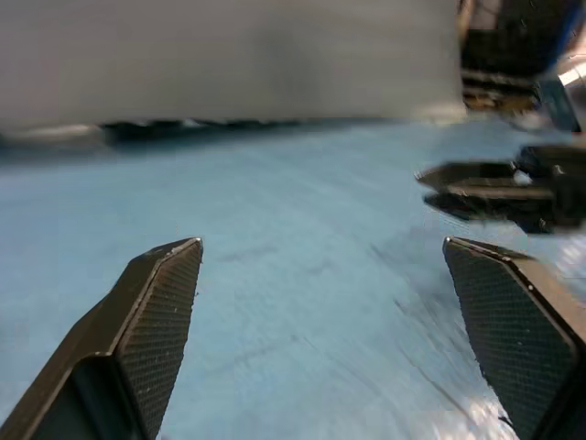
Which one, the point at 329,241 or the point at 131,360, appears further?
the point at 329,241

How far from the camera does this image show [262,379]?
0.18 meters

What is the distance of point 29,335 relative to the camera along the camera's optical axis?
18.2 cm

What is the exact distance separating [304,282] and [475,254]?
0.17m

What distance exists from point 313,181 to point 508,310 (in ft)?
1.19

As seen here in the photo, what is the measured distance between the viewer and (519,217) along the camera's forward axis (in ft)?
0.78

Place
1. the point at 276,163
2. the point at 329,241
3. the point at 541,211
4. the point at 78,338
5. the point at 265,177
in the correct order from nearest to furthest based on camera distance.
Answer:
the point at 78,338
the point at 541,211
the point at 329,241
the point at 265,177
the point at 276,163

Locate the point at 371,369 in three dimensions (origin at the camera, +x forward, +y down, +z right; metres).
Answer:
(0.190, 0.078, 0.041)

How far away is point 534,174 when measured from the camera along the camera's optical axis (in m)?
0.24

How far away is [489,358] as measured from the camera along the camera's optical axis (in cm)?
8.2

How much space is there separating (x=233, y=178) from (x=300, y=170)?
96 millimetres

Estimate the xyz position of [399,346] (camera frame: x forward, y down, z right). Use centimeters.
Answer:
(20.6, 7.2, 6.1)

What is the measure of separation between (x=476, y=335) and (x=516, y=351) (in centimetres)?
1.7

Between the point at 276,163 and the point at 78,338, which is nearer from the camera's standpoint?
the point at 78,338

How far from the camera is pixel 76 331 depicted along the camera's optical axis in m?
0.06

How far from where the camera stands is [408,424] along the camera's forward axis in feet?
0.54

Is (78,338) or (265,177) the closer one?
(78,338)

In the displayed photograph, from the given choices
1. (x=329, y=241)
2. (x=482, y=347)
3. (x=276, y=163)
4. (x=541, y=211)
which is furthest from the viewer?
(x=276, y=163)

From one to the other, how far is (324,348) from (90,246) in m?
0.18

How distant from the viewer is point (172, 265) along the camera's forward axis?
8.3 cm

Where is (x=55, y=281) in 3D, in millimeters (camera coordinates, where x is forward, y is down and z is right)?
(219, 37, -145)

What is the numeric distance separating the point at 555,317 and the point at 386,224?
0.950 ft

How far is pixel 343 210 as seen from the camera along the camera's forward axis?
1.204ft
